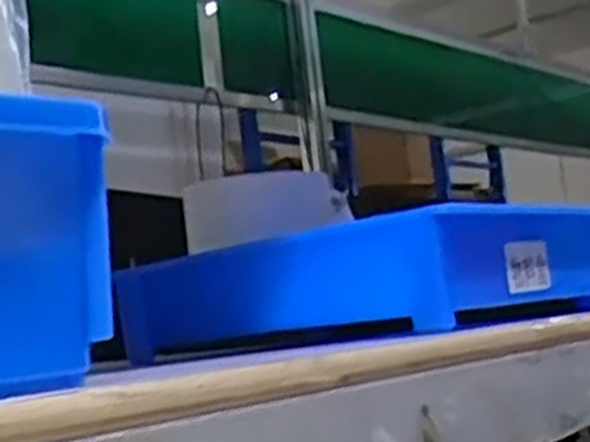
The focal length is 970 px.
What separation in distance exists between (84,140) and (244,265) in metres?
0.317

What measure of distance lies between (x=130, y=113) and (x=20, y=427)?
1.534 meters

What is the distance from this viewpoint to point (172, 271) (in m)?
0.690

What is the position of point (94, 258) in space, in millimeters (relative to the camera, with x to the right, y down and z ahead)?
(-70, 13, 339)

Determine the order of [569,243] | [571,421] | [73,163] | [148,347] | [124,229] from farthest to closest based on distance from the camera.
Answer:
[124,229] → [148,347] → [569,243] → [571,421] → [73,163]

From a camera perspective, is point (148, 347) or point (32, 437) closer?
point (32, 437)

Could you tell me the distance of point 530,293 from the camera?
59.3 cm

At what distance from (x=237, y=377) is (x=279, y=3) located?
1.570m

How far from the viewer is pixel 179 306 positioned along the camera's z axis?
27.03 inches

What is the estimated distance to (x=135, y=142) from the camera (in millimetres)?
1817

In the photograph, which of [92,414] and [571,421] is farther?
[571,421]

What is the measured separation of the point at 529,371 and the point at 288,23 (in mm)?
1412

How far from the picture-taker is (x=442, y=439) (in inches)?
17.80

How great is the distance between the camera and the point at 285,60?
1833mm

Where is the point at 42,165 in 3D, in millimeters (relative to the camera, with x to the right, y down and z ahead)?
(-85, -19, 327)

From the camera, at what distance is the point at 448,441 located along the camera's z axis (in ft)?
1.496

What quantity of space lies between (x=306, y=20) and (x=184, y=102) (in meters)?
0.307

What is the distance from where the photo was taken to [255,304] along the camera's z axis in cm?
64.1

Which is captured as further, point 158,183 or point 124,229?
point 158,183

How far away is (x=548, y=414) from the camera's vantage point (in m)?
0.534

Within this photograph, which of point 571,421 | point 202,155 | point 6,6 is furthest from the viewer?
point 202,155

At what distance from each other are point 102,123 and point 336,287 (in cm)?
27.5

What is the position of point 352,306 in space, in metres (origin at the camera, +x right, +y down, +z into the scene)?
(0.034, 0.051, 0.579)
